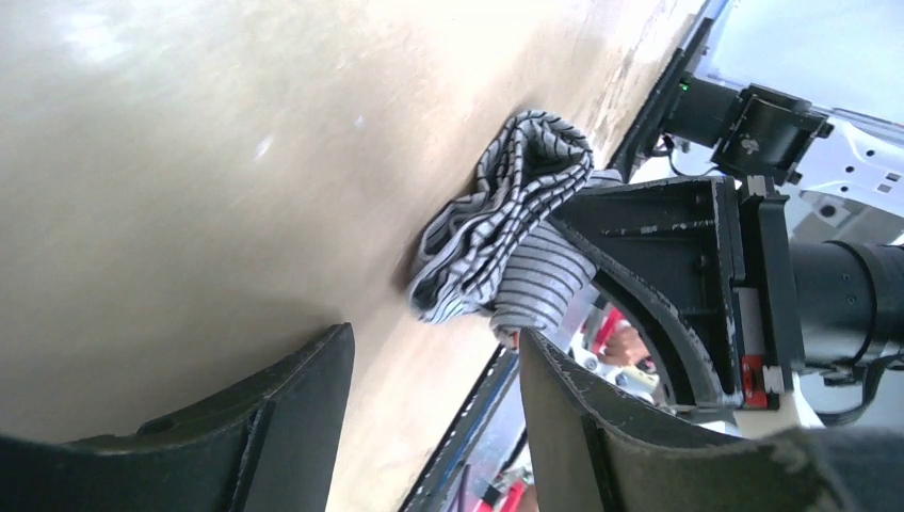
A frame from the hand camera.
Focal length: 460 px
Right now, the grey-and-white striped cloth underwear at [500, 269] is 2 in from the gripper tips.
